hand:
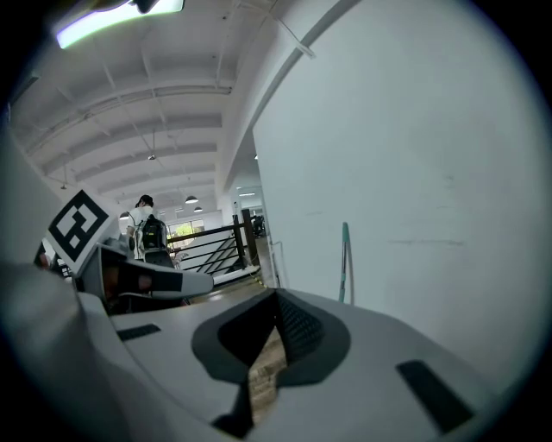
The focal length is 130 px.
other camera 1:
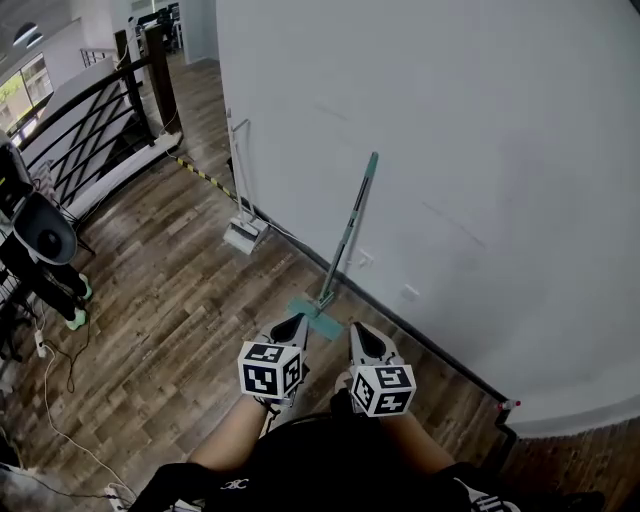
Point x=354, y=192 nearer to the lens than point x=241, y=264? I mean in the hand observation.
yes
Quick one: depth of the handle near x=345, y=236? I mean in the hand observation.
22.8 inches
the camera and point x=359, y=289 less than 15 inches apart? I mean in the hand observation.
no
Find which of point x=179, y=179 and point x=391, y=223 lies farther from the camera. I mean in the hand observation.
point x=179, y=179
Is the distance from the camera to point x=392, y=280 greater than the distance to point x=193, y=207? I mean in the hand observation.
no
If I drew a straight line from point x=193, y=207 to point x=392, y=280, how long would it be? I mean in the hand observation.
230.8 inches
